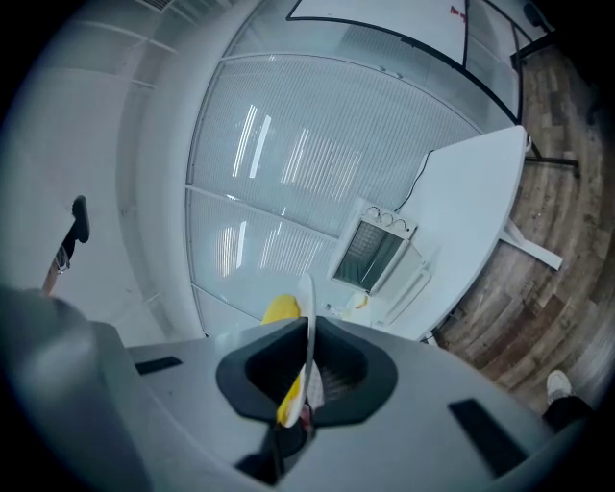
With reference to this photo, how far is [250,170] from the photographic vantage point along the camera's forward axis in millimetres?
856

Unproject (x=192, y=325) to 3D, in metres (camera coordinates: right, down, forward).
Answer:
(-1.962, 1.340, 1.862)

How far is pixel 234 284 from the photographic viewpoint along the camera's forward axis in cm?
127.2

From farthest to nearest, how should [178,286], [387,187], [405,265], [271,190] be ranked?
[178,286] > [271,190] > [387,187] > [405,265]

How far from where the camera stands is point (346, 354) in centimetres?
6.5

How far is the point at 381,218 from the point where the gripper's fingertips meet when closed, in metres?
0.56

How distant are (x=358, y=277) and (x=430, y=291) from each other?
42.4 centimetres

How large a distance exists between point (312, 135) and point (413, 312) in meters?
0.98

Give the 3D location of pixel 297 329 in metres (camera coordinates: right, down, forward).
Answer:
(-0.008, 0.054, 0.085)

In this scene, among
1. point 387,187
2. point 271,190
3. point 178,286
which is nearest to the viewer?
point 387,187

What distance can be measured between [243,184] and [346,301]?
1.16 meters

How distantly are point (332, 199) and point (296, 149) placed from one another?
370 millimetres

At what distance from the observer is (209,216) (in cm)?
105.0

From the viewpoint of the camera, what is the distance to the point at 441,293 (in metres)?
0.32

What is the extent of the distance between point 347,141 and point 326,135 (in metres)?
0.13

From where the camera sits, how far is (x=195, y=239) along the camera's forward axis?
3.858ft

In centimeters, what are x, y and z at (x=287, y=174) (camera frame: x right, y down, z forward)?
(-13.2, -43.7, 83.1)

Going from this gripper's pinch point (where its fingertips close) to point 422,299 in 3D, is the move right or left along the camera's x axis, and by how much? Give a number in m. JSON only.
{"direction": "right", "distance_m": 0.381}

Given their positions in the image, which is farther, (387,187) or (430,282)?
(387,187)

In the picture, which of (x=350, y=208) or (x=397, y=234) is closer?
(x=397, y=234)

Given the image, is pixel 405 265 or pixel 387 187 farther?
pixel 387 187

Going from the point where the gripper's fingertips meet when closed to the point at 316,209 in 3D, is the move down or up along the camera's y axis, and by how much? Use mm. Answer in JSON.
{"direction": "up", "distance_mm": 275}

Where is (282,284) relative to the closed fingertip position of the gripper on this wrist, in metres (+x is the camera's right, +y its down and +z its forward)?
(-0.208, 0.268, 1.043)

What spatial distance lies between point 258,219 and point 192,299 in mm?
1577

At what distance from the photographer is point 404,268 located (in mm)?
568

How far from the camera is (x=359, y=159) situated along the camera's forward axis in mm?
729

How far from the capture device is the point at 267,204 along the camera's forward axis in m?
0.92
